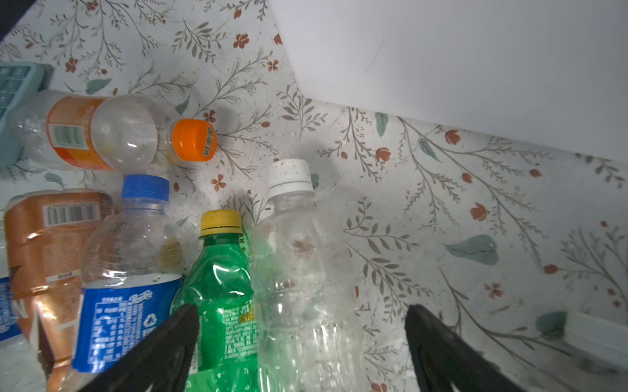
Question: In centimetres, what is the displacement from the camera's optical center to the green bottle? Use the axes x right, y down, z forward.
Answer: (-5.9, 6.0, 15.2)

